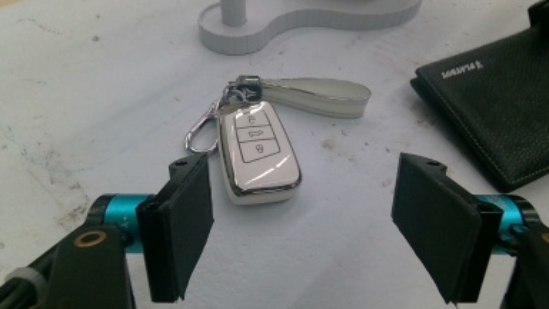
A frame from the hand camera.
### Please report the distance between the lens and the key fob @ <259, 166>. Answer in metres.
0.163

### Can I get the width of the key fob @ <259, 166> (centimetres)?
4.0

